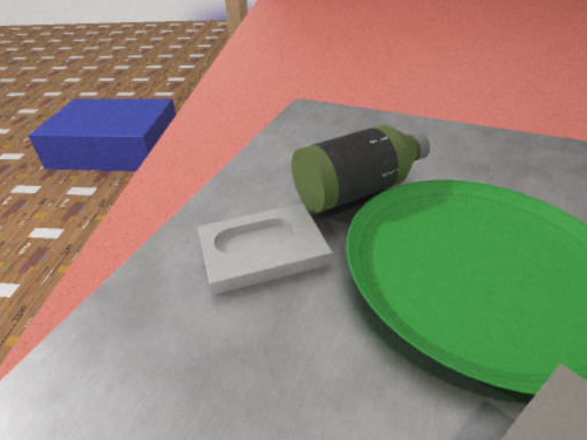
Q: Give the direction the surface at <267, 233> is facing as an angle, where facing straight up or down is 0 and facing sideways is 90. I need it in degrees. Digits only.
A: 0
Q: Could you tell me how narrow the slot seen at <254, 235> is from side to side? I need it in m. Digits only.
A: 0.032
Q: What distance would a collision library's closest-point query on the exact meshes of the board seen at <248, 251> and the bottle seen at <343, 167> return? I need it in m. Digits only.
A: 0.008
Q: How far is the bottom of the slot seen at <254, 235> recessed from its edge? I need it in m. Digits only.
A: 0.007
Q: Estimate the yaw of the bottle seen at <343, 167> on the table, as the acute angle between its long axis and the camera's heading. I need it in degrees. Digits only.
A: 62
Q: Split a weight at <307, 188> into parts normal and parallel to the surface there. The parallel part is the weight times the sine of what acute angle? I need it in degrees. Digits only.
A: 90
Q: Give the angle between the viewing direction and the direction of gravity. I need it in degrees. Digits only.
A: 49
